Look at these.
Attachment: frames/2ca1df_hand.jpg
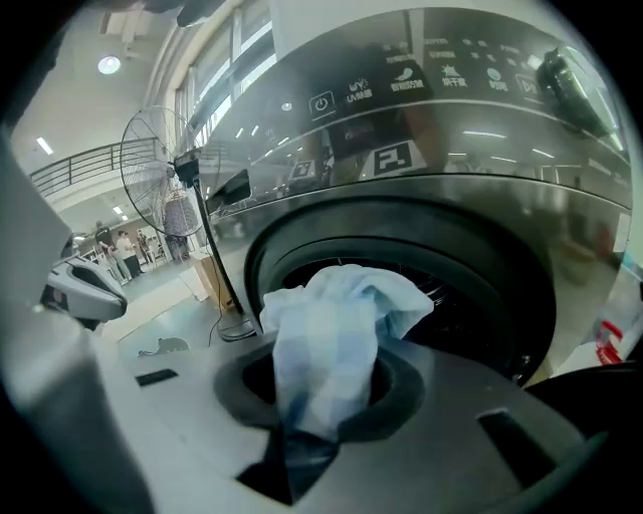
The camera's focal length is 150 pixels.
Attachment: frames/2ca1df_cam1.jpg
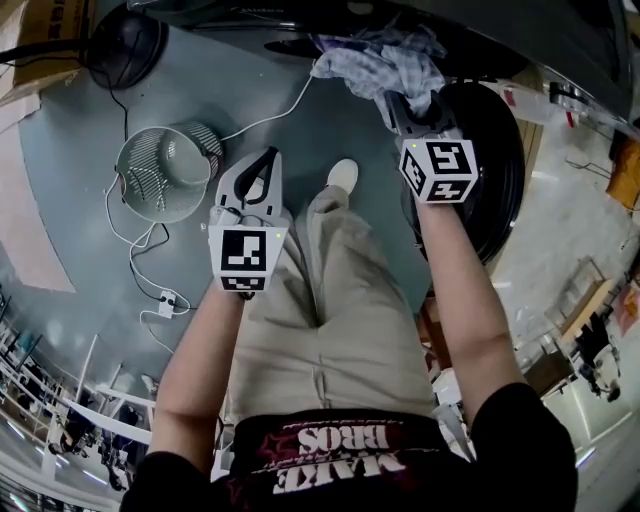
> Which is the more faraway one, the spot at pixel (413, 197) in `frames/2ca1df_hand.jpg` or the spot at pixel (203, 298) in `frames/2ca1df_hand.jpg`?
The spot at pixel (203, 298) in `frames/2ca1df_hand.jpg`.
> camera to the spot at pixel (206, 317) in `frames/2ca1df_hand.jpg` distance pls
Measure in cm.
About 101.2 centimeters.
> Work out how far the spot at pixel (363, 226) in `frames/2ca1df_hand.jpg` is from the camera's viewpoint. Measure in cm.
About 10.6 centimeters.
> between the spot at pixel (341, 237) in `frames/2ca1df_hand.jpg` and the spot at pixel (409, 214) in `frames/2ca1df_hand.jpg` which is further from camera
The spot at pixel (341, 237) in `frames/2ca1df_hand.jpg`.
